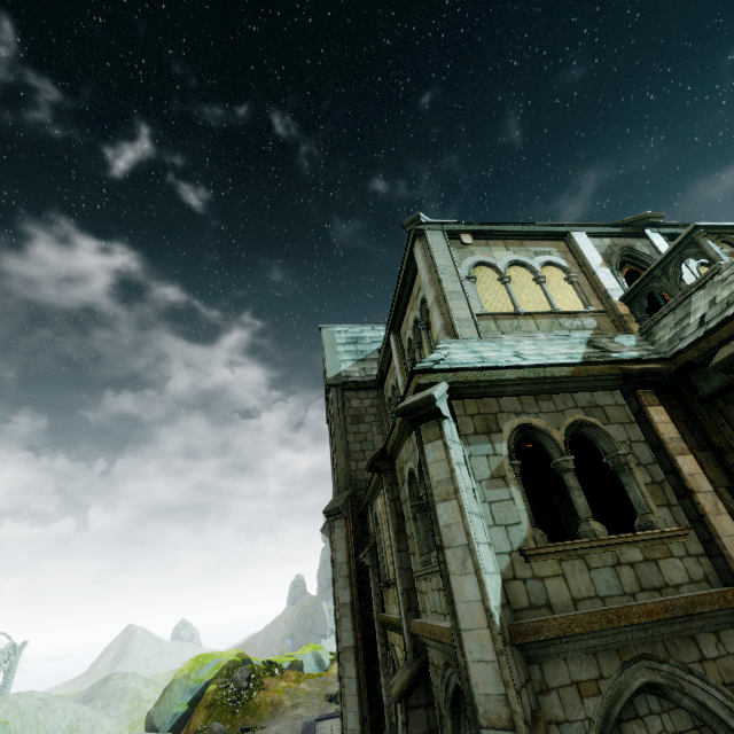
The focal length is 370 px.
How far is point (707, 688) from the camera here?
4.45 meters

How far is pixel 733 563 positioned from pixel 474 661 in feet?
12.8

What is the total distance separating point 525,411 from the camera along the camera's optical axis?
622cm

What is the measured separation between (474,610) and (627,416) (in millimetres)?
4337

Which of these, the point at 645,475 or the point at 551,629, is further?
the point at 645,475

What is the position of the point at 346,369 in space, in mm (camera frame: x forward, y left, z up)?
(18516, 1013, -145)

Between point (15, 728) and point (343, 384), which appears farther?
point (15, 728)

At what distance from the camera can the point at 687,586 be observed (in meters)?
5.00

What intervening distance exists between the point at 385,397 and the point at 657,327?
10.5 meters

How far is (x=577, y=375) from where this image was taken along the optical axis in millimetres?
6367

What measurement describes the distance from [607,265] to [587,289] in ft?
4.07

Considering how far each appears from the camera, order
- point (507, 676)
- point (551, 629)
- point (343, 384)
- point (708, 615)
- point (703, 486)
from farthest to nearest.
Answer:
1. point (343, 384)
2. point (703, 486)
3. point (708, 615)
4. point (551, 629)
5. point (507, 676)

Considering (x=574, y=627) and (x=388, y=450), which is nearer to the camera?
(x=574, y=627)

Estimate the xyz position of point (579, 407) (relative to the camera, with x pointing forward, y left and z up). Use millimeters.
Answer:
(6379, -3698, -708)

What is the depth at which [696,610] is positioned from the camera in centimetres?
464

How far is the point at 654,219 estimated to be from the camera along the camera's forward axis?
10.8 meters

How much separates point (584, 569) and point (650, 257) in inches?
379

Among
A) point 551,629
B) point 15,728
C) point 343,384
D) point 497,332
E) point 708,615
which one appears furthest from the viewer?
point 15,728

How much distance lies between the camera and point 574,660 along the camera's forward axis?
4.42 m

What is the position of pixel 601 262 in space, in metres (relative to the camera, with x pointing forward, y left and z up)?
(10.12, -6.47, 2.89)

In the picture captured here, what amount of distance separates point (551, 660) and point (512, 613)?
23.7 inches

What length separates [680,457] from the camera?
5820mm

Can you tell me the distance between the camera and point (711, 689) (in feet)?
14.6
